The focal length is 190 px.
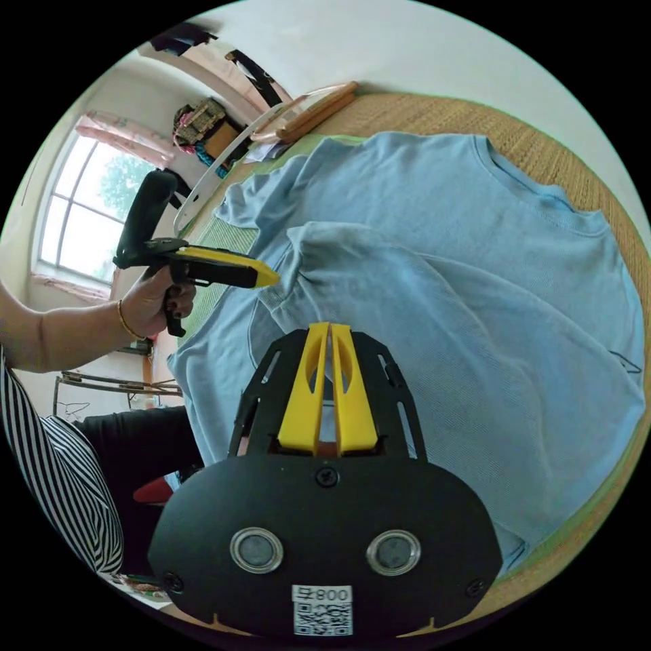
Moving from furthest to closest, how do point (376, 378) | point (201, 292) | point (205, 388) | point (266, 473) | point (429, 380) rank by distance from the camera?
point (201, 292), point (205, 388), point (429, 380), point (376, 378), point (266, 473)

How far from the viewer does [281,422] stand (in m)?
0.06

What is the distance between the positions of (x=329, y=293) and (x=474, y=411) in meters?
0.17

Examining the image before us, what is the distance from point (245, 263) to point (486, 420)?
24.9cm

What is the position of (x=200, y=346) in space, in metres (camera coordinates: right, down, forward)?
(-0.246, 0.028, 0.316)

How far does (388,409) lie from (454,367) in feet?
0.31

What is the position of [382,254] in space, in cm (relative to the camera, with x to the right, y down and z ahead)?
(5.0, -7.2, 16.6)

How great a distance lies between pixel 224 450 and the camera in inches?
9.14

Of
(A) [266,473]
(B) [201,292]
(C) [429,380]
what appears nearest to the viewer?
(A) [266,473]

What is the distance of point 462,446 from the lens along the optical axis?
113 millimetres

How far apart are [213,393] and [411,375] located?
0.29 meters

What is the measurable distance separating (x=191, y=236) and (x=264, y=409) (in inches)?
30.42

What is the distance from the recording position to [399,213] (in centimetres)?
17.6

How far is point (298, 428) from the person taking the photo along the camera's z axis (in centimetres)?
6.3

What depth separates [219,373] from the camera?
279 mm

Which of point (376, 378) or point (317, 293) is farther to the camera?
point (317, 293)

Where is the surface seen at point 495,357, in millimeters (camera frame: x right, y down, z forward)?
(124, 19, 110)

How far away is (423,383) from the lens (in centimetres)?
13.9

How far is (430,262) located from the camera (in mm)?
149

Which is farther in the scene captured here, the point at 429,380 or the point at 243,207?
the point at 243,207

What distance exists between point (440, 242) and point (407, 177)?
107 mm

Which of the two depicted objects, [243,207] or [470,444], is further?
[243,207]

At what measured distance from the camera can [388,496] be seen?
4.0 centimetres
